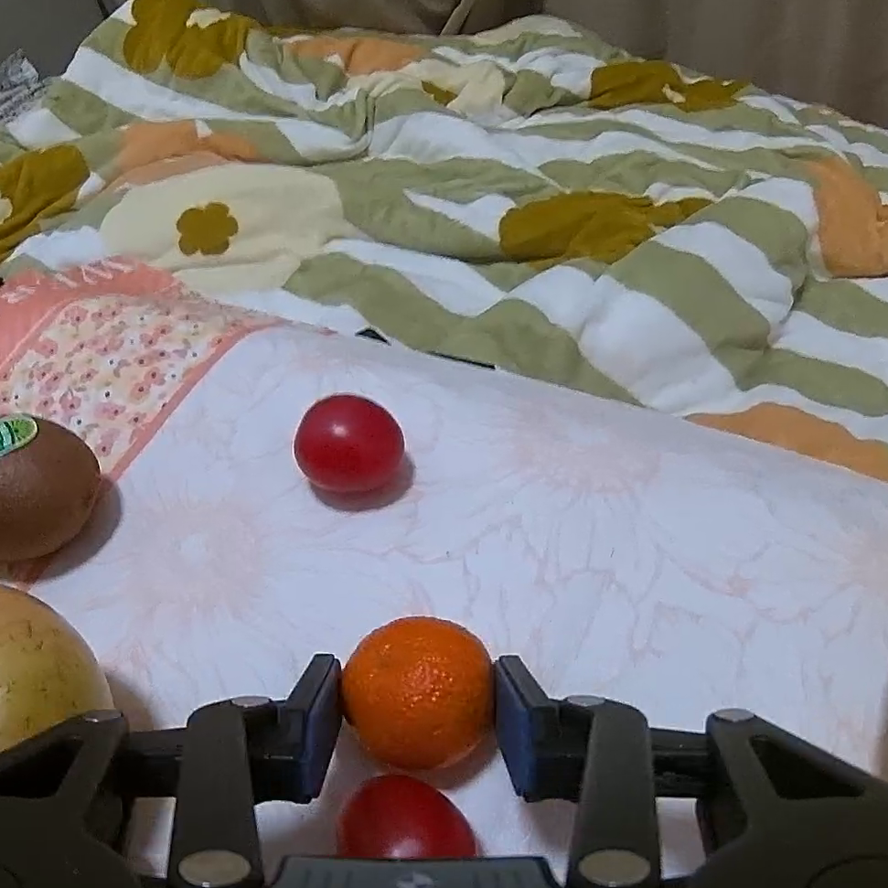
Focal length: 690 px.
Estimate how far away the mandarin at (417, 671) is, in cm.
14.8
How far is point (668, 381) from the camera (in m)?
0.46
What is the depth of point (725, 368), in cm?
47.2
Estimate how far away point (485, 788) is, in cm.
15.7
